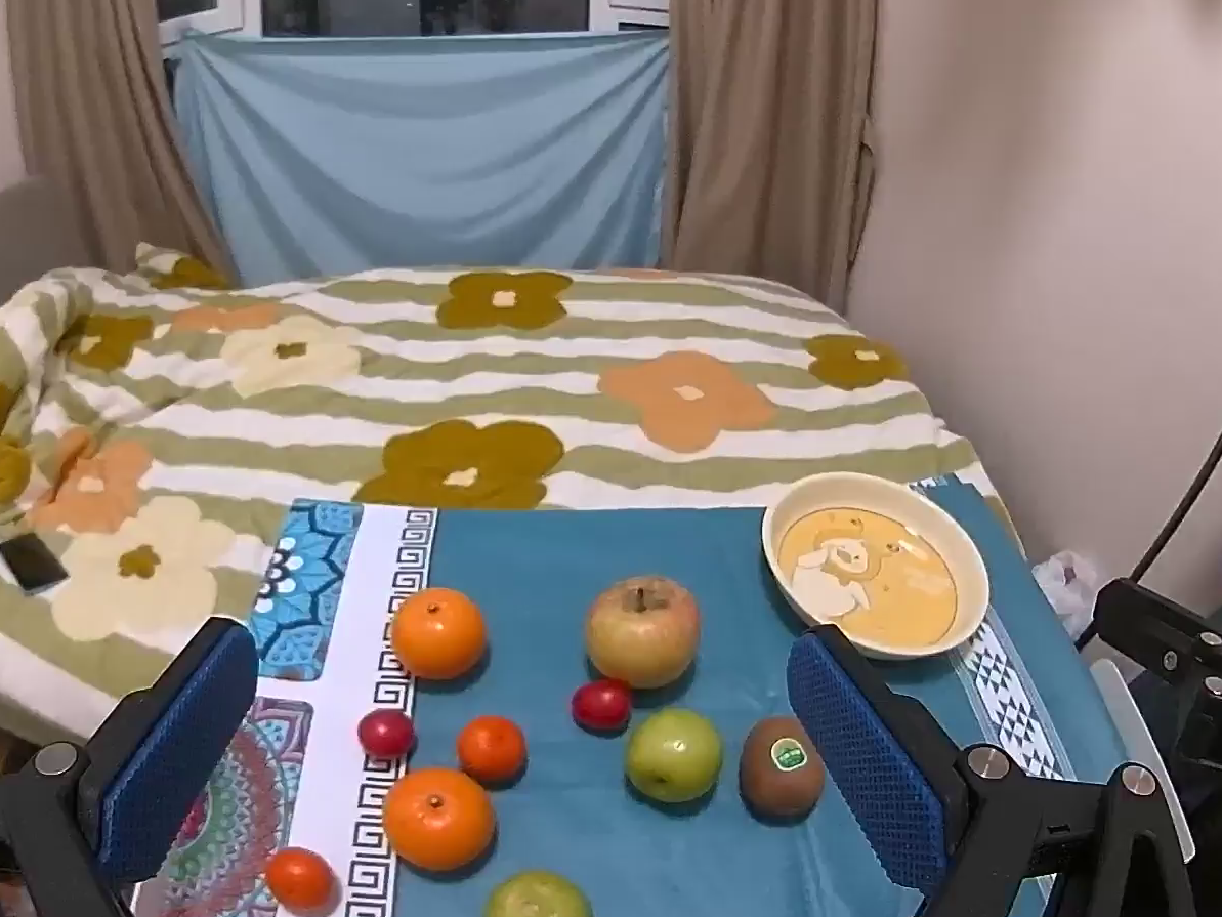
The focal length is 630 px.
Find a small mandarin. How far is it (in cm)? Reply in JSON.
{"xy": [301, 878], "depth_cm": 24.7}
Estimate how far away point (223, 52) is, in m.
1.28
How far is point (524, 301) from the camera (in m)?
1.28
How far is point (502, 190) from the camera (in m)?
1.59
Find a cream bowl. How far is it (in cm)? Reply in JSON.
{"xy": [876, 563], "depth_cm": 46.0}
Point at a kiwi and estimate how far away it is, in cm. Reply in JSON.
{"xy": [783, 764], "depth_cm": 29.5}
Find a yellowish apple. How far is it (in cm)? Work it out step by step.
Pixel: (643, 630)
Opposite edges: (585, 633), (700, 633)
Apparent size = 700 − 585 = 115 px
Real size ≈ 6.9 cm
Depth = focal length × real size ÷ apparent size = 630 × 6.9 ÷ 115 = 37.8 cm
